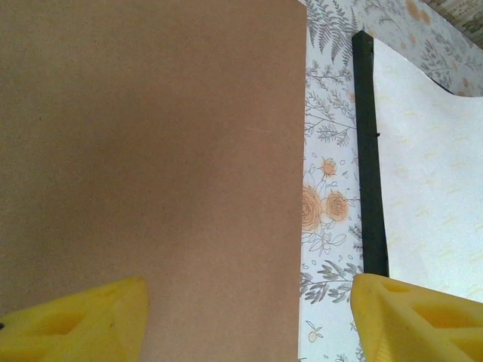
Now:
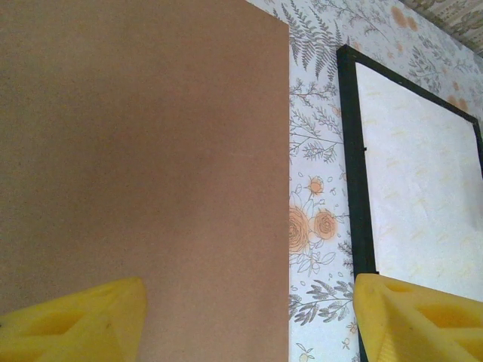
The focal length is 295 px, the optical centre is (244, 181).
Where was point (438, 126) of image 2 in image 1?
[447, 120]
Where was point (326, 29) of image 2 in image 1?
[342, 14]
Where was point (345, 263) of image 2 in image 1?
[355, 246]
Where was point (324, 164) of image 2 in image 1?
[337, 147]
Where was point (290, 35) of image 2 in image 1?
[308, 17]
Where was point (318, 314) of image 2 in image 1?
[327, 294]
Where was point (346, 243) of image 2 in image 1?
[356, 226]
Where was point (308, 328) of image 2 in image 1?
[317, 307]
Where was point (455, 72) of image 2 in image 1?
[465, 69]
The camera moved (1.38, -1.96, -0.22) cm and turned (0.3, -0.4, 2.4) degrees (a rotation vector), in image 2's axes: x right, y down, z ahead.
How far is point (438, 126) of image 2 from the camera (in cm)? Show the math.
Same point in image 1: (447, 120)
Lens distortion: small
Corrected for the turn = (447, 120) rotated by (-0.3, 0.4, -2.4) degrees = (447, 113)
Disparity in y = 113 − 126 = -13 px
Pixels from centre = 113 − 181 = -68 px
Depth = (focal length × move down − pixels from centre × move ahead) / disparity = (295 × (-1.96) − (-68) × (-0.22)) / (-13) = (-578.2 − 14.96) / (-13) = -593.16 / (-13) = 45.6 cm
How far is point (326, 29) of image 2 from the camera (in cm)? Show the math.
Same point in image 1: (342, 14)
Lens distortion: small
Corrected for the turn = (342, 14) rotated by (-0.3, 0.4, -2.4) degrees = (337, 12)
Disparity in y = 12 − 29 = -17 px
Pixels from centre = 12 − 181 = -169 px
Depth = (focal length × move down − pixels from centre × move ahead) / disparity = (295 × (-1.96) − (-169) × (-0.22)) / (-17) = (-578.2 − 37.18) / (-17) = -615.38 / (-17) = 36.2 cm
